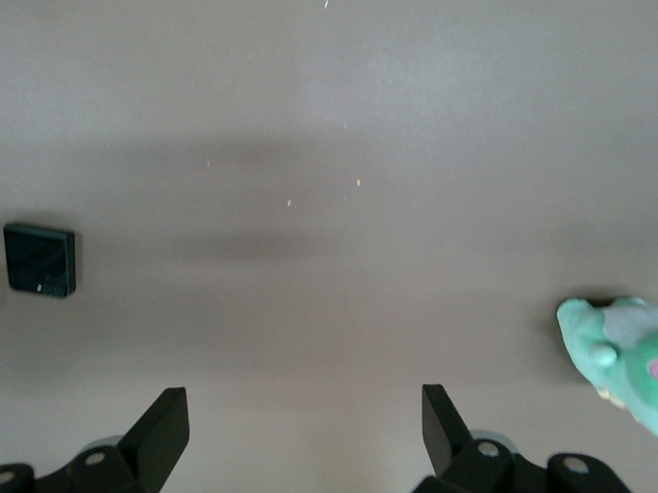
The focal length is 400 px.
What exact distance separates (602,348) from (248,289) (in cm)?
39.1

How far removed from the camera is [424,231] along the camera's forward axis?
1.503 ft

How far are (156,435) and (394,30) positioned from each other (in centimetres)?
40.3

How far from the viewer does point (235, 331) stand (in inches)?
19.84

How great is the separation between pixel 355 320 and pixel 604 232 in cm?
30.7

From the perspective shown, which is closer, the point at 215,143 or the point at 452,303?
the point at 215,143

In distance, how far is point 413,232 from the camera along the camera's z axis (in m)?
0.459

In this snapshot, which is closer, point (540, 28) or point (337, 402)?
point (540, 28)

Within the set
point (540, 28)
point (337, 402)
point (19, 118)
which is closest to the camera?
point (540, 28)

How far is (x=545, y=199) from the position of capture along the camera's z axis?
44.3cm

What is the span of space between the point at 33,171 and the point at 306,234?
316 millimetres

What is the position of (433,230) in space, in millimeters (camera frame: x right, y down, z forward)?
(117, -20, 457)

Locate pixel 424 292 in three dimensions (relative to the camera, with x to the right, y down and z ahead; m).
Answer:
(0.112, 0.053, 0.482)

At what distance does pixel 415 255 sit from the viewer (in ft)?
1.532

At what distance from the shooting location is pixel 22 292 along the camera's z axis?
48.4cm

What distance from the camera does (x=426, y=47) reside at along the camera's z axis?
39.7 cm

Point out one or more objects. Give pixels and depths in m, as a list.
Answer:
- green soft toy (617, 355): 0.400 m

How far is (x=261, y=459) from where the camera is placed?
1.870ft
